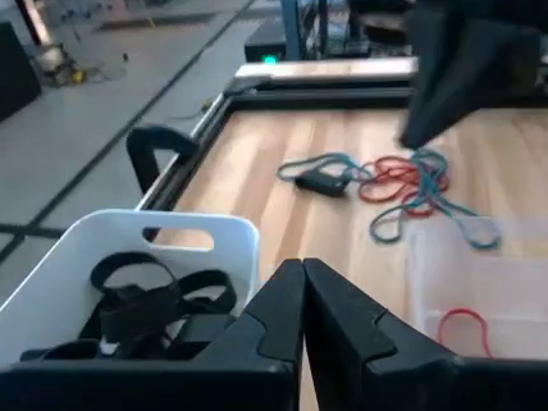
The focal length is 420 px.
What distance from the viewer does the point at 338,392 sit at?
0.07 m

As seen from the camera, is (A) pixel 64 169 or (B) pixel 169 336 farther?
(A) pixel 64 169

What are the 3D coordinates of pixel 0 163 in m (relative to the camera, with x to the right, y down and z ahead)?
(-1.660, -0.256, 2.476)

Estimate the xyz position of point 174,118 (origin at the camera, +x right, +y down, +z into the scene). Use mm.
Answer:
(-640, -560, 2666)

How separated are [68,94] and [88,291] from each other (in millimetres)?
3452

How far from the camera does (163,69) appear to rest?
3430mm

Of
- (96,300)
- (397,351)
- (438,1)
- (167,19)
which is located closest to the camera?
(397,351)

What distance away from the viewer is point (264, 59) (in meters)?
2.01

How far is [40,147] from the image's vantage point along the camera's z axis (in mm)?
2570

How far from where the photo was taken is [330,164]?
0.46 meters

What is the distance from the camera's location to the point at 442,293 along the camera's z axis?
0.31 metres

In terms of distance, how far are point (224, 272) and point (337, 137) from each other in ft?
0.88

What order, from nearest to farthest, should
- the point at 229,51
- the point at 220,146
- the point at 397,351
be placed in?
the point at 397,351
the point at 220,146
the point at 229,51

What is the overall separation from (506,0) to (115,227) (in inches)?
11.28

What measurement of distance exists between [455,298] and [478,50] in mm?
172

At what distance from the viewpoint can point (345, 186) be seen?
16.27 inches

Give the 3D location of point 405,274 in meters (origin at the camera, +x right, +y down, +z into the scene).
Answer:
(0.103, 0.054, 0.327)

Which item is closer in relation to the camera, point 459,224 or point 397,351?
point 397,351

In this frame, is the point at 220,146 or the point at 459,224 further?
the point at 220,146

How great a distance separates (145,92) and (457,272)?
3.11 metres

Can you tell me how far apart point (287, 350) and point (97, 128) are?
292.5 cm

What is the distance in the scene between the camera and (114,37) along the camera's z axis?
441.5 centimetres

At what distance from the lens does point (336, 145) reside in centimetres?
49.1
